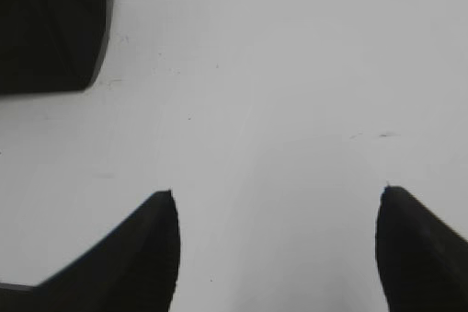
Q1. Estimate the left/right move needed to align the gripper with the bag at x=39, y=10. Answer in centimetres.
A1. 16.8 cm to the left

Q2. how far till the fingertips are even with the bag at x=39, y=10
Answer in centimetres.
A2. 23.8 cm

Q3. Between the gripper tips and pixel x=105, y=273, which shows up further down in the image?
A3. pixel x=105, y=273

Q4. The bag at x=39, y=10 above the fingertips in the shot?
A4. yes

